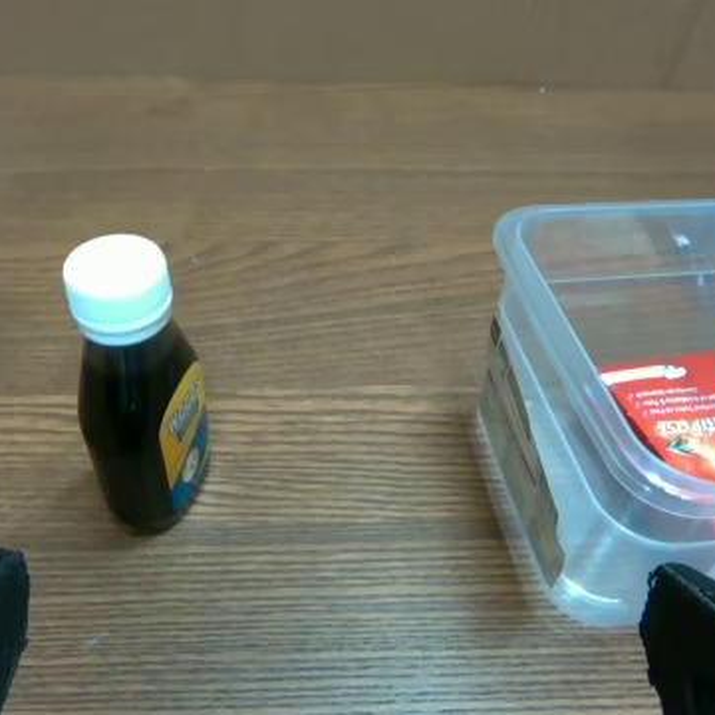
Question: how far is the white cap at (114,267) off the gripper line vertically in the hand cam
Tell me briefly.
Answer: Just 0.6 in up.

Question: Distance between end-effector fingertips and the container at (642,281)? Answer in a sentence.
Answer: It measures 9.3 in.

Question: How much distance separates the camera from the white cap at (114,267)? Answer in a sentence.
Answer: It's about 7.3 in away.

Question: Is the white cap at (114,267) on the left or right of the gripper as seen in the photo? Tell me briefly.
Answer: Should be left.

